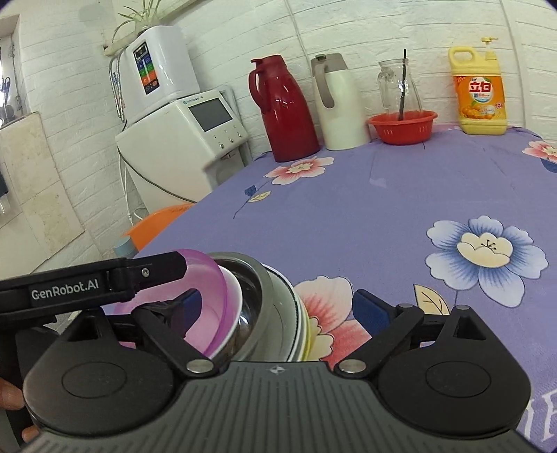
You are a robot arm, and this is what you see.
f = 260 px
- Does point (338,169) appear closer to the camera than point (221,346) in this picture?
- No.
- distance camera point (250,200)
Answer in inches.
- 19.6 inches.
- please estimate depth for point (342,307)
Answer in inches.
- 8.3 inches.
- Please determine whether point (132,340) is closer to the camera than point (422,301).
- Yes.
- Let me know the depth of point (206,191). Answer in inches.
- 31.4 inches.
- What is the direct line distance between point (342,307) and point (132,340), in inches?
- 6.9 inches.
